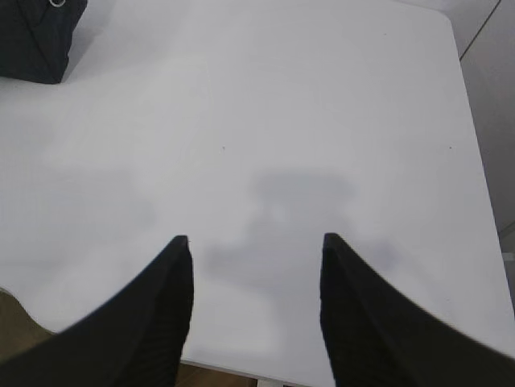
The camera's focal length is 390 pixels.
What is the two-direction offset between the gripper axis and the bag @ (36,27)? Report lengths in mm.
You'd move 208 millimetres left and 47 millimetres up.
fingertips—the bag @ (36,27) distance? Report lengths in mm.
About 385 millimetres straight-line.
